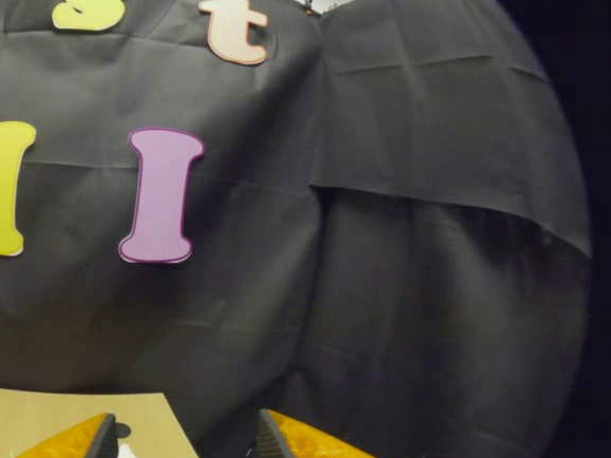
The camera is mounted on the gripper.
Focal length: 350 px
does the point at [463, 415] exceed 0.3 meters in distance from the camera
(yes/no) yes
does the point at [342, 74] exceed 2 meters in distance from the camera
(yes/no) no
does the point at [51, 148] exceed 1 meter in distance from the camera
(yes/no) no
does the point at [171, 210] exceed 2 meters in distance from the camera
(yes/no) no
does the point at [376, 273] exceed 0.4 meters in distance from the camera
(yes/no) yes
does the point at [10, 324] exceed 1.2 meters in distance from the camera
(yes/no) no
